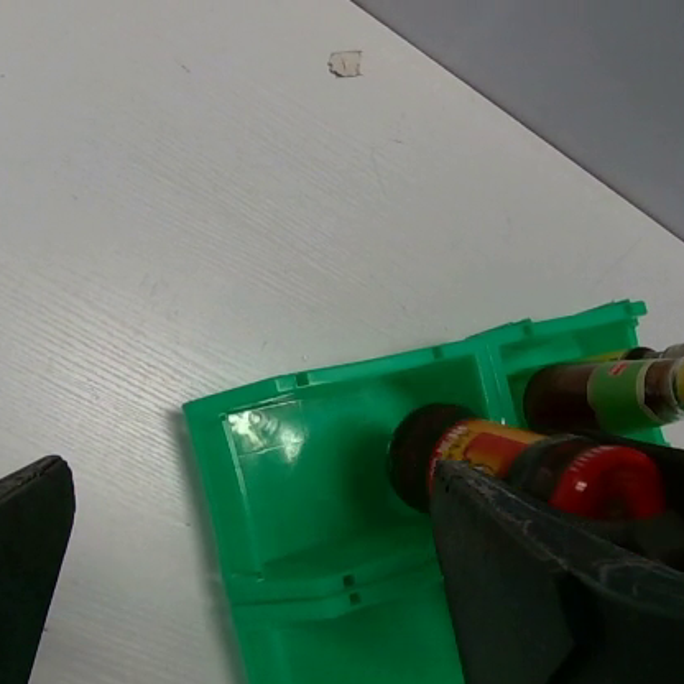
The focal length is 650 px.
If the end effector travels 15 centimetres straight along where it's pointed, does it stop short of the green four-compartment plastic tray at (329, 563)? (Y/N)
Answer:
N
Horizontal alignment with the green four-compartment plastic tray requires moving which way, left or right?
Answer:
To bring the tool in line with the green four-compartment plastic tray, nudge it right.
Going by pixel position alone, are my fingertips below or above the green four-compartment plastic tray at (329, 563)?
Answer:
In the picture, the fingertips are above the green four-compartment plastic tray at (329, 563).
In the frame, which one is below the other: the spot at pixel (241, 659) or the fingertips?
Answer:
The spot at pixel (241, 659) appears below the fingertips in the frame.
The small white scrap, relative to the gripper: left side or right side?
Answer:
For alignment with the small white scrap, the direction of travel is right.
